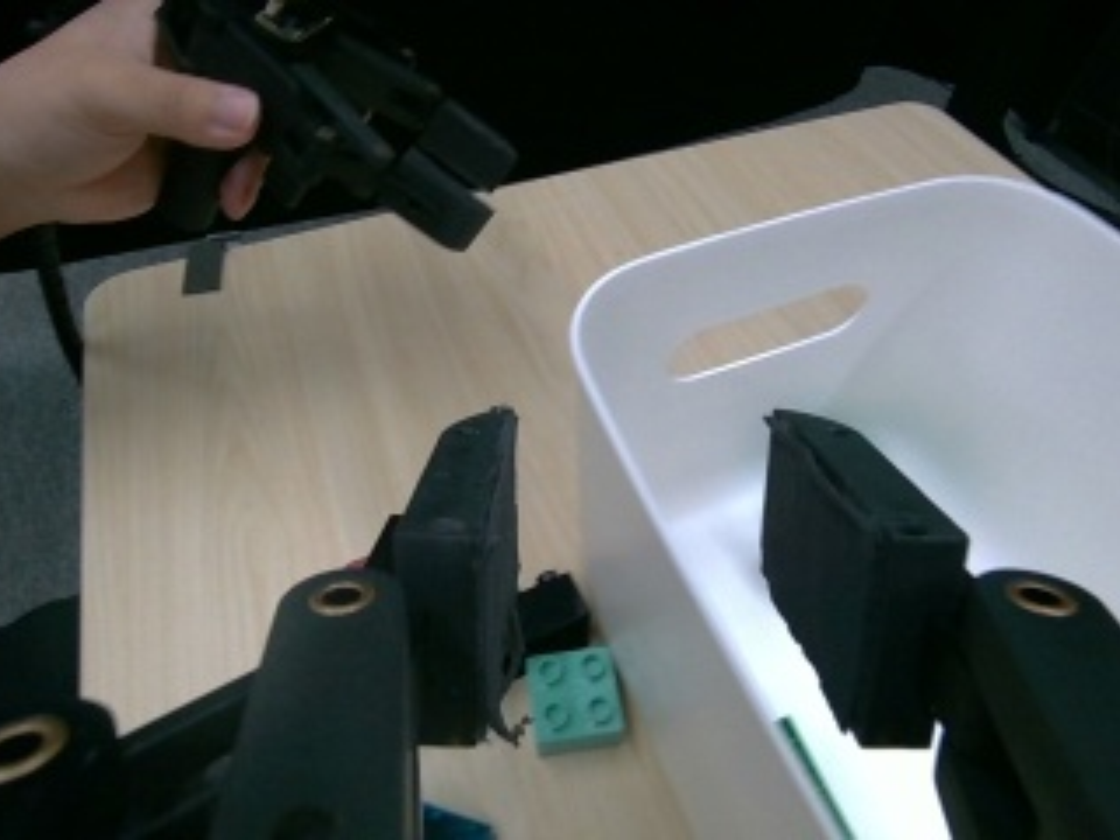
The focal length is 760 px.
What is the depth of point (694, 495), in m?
0.333
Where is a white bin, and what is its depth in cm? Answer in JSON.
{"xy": [1079, 400], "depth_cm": 26.3}
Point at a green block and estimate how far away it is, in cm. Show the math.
Position in the image: (568, 677)
Edge pixels: (568, 651), (583, 748)
Size in pixels = √((583 - 568)² + (748 - 651)²) = 98 px
True size ≈ 3.4 cm
Distance from the camera = focal length · true size / size in pixels = 760 · 3.4 / 98 = 26.4 cm
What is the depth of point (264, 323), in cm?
42.0
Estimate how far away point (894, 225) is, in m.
0.258
